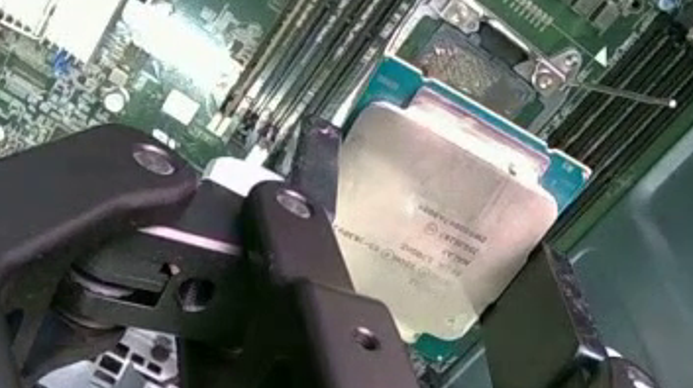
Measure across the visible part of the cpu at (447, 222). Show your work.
True span ~ 4.3 cm
Endpoints: (337, 157), (521, 267)
Apparent span = sqrt((521 - 337)**2 + (267 - 157)**2) = 214 px
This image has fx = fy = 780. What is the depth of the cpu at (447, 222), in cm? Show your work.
Distance from the camera = focal length * true span / apparent span = 780 * 4.3 / 214 = 15.7 cm
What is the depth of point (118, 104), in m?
0.335
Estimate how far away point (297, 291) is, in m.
0.093
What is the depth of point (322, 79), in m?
0.330
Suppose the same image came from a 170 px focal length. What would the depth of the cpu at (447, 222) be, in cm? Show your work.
Distance from the camera = focal length * true span / apparent span = 170 * 4.3 / 214 = 3.4 cm
